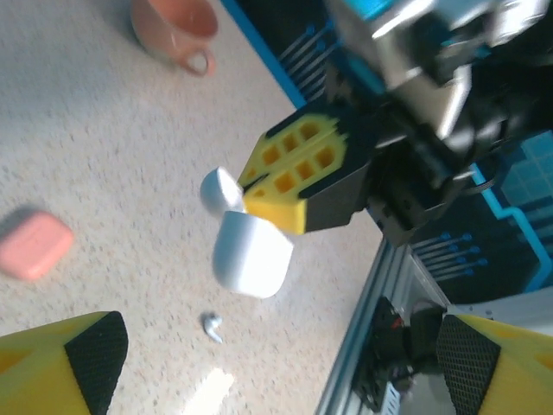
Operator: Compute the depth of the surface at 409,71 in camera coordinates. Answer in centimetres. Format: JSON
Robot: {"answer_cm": 13.2}
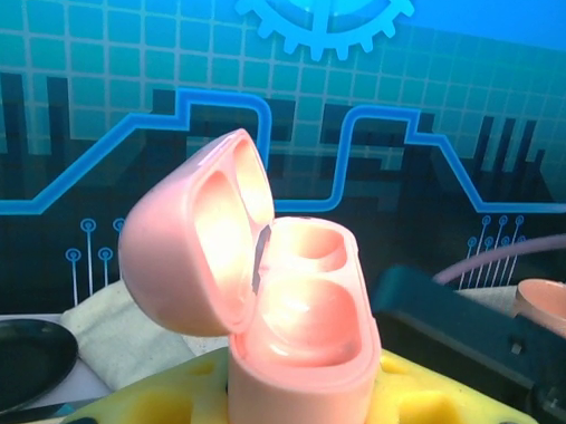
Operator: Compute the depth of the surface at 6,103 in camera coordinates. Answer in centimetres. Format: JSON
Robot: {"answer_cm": 46.2}
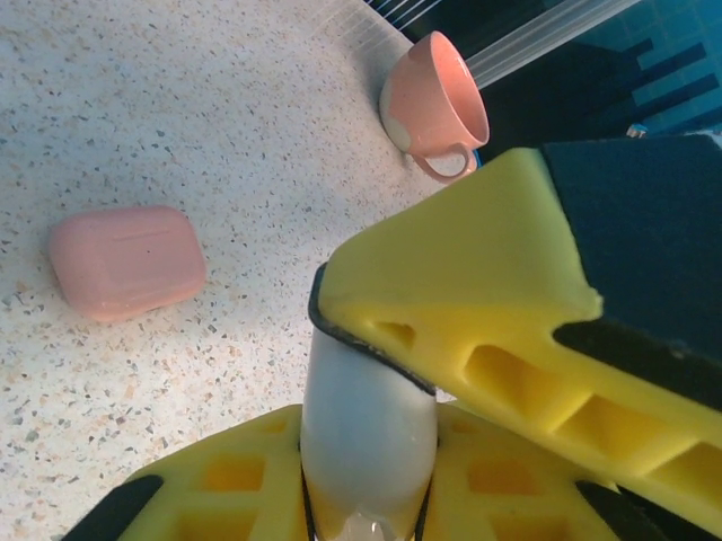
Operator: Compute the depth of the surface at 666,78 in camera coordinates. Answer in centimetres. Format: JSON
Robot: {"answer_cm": 56.6}
